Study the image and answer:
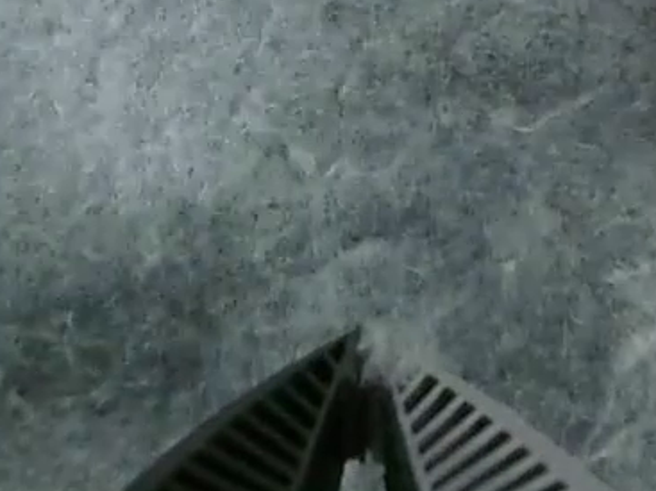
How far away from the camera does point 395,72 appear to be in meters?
0.20

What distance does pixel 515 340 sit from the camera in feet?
0.59

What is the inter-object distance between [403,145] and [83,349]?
88 millimetres

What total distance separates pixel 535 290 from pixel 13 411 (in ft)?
0.40

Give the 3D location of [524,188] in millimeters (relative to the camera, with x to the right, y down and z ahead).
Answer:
(46, -14, 187)

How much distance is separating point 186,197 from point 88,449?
0.06m

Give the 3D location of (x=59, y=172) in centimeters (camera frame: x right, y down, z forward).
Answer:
(-6.4, -1.8, 20.3)

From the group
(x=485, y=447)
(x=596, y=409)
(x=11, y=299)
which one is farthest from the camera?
(x=11, y=299)

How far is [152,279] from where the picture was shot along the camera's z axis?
193 mm

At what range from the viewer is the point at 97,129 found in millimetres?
204

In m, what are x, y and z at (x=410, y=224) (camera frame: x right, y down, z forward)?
(0.019, -0.005, 0.188)

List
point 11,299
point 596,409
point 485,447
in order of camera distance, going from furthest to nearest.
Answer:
point 11,299, point 596,409, point 485,447

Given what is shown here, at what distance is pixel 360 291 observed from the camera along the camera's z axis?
0.610 ft

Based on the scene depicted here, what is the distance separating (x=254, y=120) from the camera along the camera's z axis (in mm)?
200

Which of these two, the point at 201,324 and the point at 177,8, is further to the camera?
the point at 177,8

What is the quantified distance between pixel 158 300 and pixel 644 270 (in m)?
0.11

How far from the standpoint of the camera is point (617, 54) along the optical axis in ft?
0.63

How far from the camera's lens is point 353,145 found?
0.639 ft

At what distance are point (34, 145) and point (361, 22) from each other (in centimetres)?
8.6

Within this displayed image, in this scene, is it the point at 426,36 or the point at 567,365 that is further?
the point at 426,36

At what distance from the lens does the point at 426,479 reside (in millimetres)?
97

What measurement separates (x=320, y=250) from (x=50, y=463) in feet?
0.25

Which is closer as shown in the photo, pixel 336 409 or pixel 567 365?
pixel 336 409
